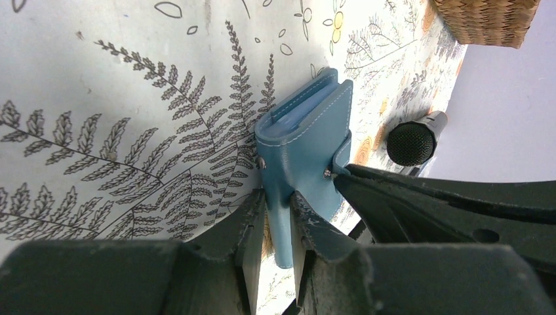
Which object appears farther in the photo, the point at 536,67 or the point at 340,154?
the point at 536,67

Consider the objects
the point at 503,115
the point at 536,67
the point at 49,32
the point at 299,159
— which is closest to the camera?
the point at 49,32

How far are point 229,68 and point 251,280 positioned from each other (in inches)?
3.06

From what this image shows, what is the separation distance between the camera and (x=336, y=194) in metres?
0.200

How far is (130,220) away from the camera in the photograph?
95 millimetres

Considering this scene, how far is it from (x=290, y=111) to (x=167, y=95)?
0.205 ft

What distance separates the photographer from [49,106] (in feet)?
0.220

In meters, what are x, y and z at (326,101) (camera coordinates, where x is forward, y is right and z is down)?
(0.143, 0.024, -0.030)

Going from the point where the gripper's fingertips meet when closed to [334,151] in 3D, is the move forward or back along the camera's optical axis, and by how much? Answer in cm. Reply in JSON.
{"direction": "forward", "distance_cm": 1.9}

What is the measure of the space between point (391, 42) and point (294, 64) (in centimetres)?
13.6

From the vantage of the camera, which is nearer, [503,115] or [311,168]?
[311,168]

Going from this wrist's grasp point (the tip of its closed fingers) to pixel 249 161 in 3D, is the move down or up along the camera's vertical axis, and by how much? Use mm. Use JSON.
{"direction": "up", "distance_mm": 18}

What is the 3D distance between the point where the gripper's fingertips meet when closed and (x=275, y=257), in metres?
0.052

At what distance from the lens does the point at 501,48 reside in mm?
570

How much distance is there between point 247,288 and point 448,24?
37.5cm

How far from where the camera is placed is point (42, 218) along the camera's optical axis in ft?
0.243

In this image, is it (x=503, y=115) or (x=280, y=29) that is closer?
(x=280, y=29)

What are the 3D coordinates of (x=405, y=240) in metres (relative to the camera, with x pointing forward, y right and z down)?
(0.150, 0.068, 0.043)

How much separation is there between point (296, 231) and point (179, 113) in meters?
0.062

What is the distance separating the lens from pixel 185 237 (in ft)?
0.391

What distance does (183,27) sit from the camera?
8.7 centimetres

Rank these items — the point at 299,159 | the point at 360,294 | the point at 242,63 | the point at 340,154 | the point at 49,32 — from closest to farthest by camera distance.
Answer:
the point at 360,294 → the point at 49,32 → the point at 242,63 → the point at 299,159 → the point at 340,154

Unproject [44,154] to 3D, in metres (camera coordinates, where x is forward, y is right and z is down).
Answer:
(0.070, -0.059, -0.002)

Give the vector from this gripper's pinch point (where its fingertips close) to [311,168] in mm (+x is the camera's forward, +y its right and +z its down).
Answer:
(0, 19, -15)

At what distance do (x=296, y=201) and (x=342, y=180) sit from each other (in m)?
0.052

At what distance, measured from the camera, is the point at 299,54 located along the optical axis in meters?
0.138

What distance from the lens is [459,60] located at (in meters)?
0.552
